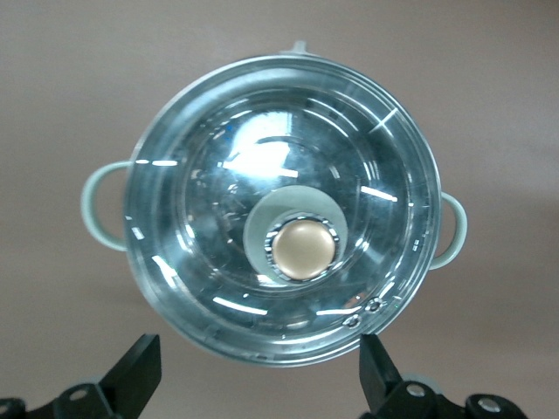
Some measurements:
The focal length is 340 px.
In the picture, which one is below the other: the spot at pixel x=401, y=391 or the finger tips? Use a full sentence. The spot at pixel x=401, y=391 appears below the finger tips in the picture.
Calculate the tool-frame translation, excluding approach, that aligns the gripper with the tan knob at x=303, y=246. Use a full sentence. To center the tan knob at x=303, y=246 on the tool axis, the gripper moves 2.3 centimetres to the right and 3.8 centimetres up.
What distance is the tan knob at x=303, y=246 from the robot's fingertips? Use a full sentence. The tan knob at x=303, y=246 lies roughly 6.3 centimetres from the fingertips.
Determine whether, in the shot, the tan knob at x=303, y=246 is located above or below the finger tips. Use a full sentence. In the shot, the tan knob at x=303, y=246 is above the finger tips.
